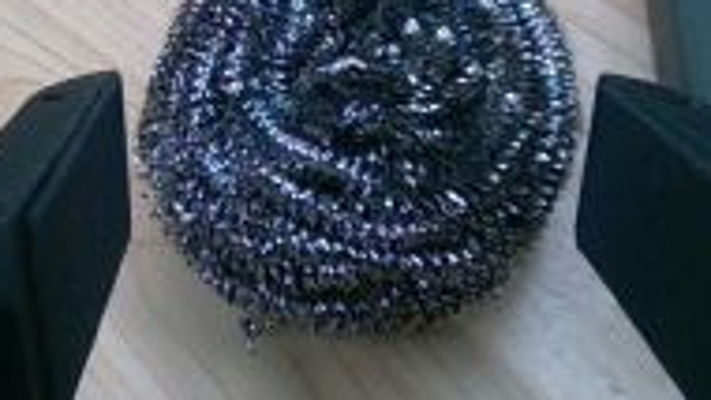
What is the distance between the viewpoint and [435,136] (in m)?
0.099

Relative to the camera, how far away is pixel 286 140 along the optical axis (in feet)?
0.320

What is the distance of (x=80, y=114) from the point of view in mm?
86

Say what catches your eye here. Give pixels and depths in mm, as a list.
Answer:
- round steel-wool scrubber (361, 121): 97 mm

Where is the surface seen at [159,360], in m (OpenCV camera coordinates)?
(-0.032, 0.026, 0.134)

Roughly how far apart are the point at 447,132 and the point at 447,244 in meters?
0.018

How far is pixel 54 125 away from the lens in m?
0.083

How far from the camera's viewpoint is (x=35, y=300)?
0.070 metres

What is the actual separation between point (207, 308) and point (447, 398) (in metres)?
0.041

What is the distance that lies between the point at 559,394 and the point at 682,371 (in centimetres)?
4.6

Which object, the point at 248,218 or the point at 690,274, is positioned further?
the point at 248,218

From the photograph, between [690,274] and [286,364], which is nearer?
[690,274]

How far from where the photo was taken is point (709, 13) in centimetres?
14.4

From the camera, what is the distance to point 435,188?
4.15 inches

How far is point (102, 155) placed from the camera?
90 millimetres

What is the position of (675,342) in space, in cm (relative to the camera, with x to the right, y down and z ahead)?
(3.2, 1.4, 8.6)
